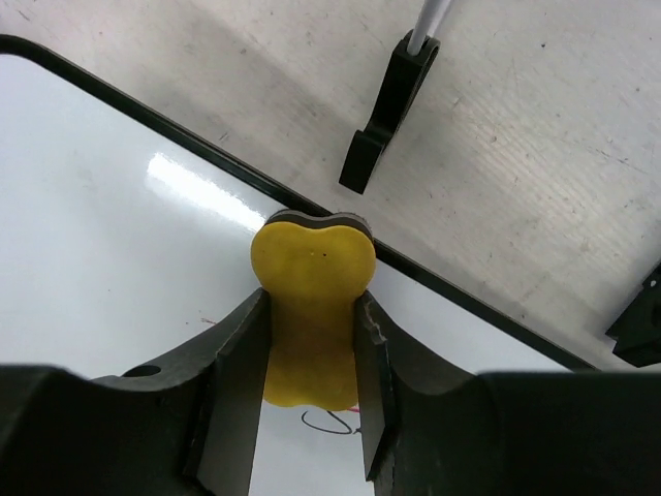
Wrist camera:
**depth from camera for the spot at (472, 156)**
19.2 cm

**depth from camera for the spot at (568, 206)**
18.7 cm

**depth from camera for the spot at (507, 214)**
19.4 cm

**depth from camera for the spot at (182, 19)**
21.1 cm

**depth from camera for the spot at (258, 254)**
13.1 cm

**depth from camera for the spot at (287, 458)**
26.1 cm

